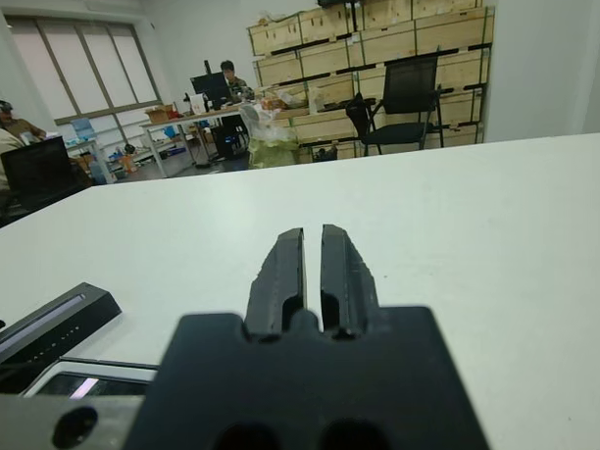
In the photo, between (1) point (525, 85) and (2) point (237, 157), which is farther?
(2) point (237, 157)

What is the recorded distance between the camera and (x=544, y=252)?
0.795ft

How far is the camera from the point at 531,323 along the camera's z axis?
0.605ft

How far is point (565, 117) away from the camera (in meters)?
2.050

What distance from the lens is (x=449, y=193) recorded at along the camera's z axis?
0.382 m

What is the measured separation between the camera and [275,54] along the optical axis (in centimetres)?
301.7

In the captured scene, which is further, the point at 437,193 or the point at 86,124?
the point at 86,124

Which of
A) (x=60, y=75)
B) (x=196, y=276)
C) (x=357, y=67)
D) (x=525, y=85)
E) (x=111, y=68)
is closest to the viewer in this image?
(x=196, y=276)

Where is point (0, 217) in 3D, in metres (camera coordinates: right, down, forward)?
(-1.906, -0.050, 1.886)

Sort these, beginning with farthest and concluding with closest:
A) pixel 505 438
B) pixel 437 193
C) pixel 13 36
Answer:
pixel 13 36 → pixel 437 193 → pixel 505 438

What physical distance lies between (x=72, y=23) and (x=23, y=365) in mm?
5966

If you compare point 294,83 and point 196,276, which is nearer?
point 196,276

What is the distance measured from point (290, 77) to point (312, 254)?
3121 millimetres

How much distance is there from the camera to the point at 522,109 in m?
2.162

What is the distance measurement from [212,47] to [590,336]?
5302 millimetres

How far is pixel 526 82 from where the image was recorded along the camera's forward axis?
6.831ft

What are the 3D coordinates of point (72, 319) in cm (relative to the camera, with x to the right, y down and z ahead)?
(-19.6, 8.1, 25.2)

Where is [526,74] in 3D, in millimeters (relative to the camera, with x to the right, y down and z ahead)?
(1627, -1084, 2061)

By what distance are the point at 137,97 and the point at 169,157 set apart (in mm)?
1337

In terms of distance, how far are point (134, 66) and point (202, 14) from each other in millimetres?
1662

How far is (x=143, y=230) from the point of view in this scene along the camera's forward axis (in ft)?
1.555

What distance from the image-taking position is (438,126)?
2366 mm

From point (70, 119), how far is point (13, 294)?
16.615 feet
